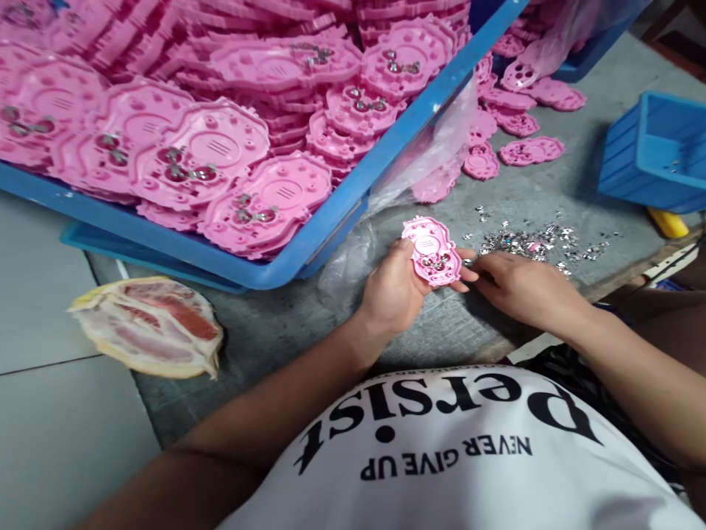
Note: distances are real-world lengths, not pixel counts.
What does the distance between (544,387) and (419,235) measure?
0.664ft

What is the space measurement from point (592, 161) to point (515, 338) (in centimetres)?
36.2

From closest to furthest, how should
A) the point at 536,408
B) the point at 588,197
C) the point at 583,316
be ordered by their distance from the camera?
the point at 536,408
the point at 583,316
the point at 588,197

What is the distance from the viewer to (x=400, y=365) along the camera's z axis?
0.266 m

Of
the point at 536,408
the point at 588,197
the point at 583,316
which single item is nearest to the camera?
the point at 536,408

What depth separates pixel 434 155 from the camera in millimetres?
268

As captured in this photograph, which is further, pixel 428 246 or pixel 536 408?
pixel 428 246

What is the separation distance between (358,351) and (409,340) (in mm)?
82

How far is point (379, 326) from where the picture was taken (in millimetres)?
210

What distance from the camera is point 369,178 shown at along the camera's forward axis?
0.539 ft

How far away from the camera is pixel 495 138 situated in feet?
1.044

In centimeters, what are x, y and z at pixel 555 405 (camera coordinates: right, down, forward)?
(14.3, 13.1, 14.2)

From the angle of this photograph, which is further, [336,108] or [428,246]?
[428,246]

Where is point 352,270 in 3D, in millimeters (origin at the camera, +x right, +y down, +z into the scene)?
(0, 8, 267)

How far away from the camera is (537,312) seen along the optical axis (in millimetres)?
184

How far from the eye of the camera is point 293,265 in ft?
0.517

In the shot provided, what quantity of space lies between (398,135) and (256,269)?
0.159 m

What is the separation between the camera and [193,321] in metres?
0.282

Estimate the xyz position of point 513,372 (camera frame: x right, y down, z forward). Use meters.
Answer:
(0.138, 0.123, 0.179)

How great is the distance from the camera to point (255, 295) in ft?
1.028

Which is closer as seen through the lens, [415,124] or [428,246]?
[415,124]

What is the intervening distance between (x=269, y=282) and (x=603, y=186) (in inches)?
16.16

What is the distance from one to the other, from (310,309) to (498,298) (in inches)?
8.49
